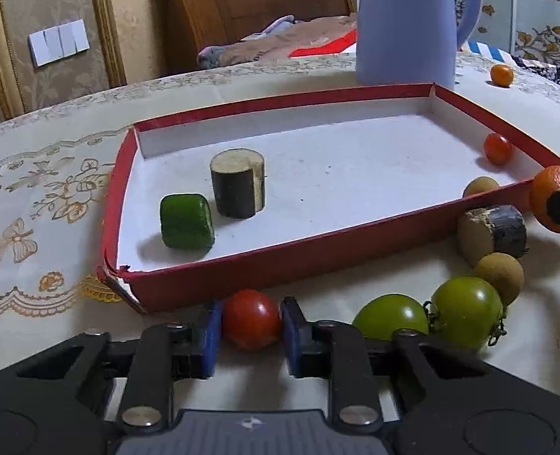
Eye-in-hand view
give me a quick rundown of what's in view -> A black gripper is working over a table with a patterned cloth, next to a white tray with a red rim. Small round items in red, orange, green and brown, plus some short cut cylinders, are spread in and around the tray. A blue-grey jug-like container and some fabric are in the background.
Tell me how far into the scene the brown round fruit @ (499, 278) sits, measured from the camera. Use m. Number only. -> 0.160
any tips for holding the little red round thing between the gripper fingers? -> Close gently with just enough force to stop it slipping, since it looks like a soft tomato that could get squashed.
